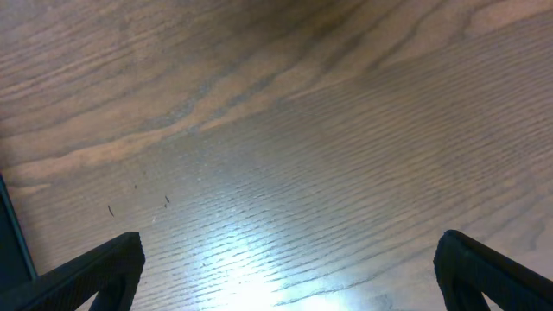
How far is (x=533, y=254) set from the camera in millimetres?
226

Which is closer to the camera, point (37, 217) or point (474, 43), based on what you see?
point (474, 43)

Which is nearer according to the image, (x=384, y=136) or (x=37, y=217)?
(x=384, y=136)

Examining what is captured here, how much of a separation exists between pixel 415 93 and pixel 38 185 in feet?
1.061

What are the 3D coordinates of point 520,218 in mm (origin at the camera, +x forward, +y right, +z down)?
(224, 199, 52)

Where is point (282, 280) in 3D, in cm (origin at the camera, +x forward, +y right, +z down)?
(23.8, 0.7, 10.7)

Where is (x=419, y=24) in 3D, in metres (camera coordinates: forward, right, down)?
(0.213, 0.111, -0.099)

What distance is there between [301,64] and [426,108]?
10.3 centimetres

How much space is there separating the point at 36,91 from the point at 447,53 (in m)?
0.333

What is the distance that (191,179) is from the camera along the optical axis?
233 mm

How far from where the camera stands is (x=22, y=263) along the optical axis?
24.4cm

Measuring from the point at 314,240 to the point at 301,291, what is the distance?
47mm

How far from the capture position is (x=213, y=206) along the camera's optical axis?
235mm

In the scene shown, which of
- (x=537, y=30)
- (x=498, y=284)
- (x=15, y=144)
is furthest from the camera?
(x=15, y=144)

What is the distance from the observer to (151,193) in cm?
23.6

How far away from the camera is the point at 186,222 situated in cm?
23.7

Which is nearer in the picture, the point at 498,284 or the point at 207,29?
the point at 498,284

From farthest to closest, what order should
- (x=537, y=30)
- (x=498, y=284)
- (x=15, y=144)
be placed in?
(x=15, y=144) > (x=537, y=30) > (x=498, y=284)

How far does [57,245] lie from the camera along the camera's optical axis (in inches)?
9.64

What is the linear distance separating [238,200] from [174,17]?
0.155m

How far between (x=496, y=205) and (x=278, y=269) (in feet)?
0.607

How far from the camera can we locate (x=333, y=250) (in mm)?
234

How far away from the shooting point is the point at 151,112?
0.229 meters
